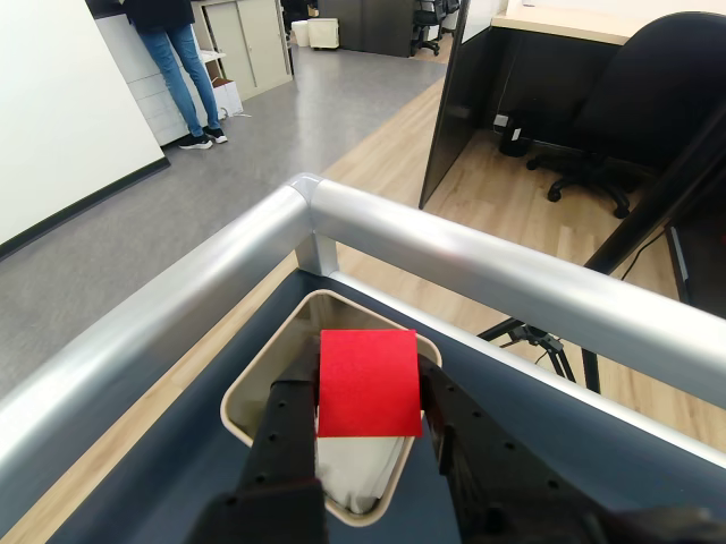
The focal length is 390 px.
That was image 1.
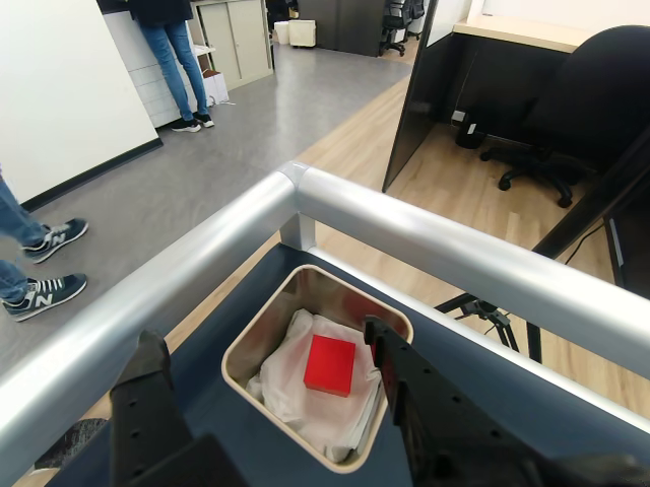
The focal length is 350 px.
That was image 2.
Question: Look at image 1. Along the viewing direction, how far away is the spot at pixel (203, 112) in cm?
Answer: It's about 190 cm away.

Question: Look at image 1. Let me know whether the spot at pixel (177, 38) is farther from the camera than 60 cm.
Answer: yes

